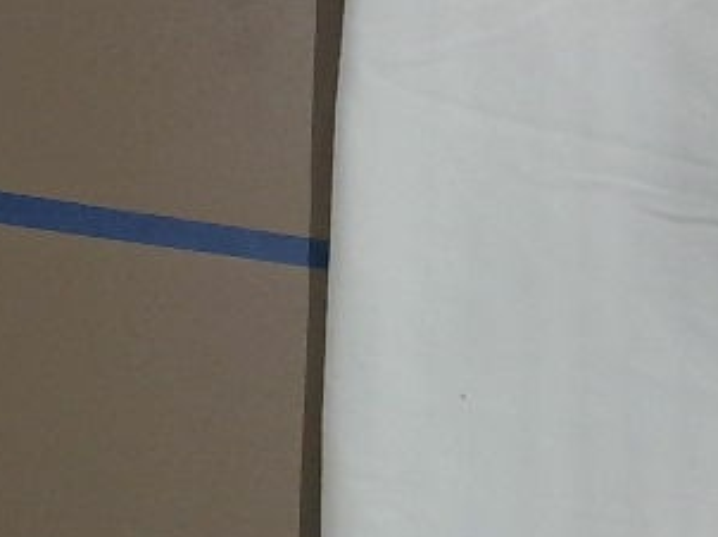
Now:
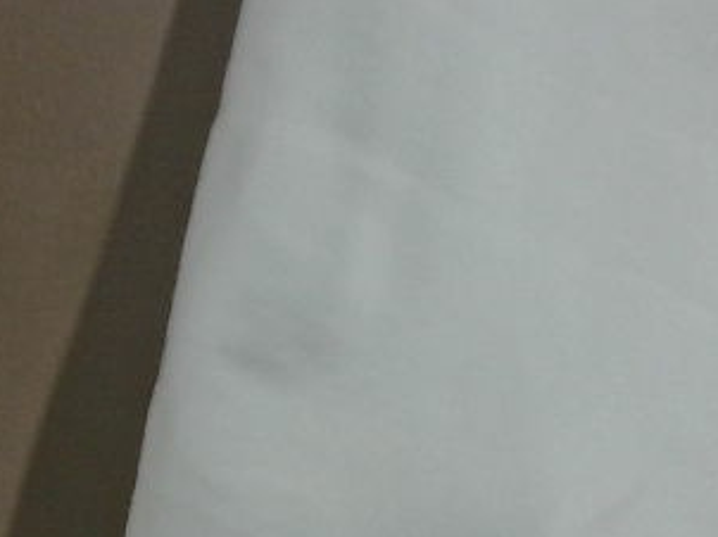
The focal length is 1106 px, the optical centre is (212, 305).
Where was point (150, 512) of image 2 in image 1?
out of view
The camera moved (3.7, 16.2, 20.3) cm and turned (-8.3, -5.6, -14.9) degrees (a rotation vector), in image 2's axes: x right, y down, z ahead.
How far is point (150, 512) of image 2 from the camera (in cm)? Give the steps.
In image 1: out of view, so can't triangulate
Depth ≈ 17.5 cm
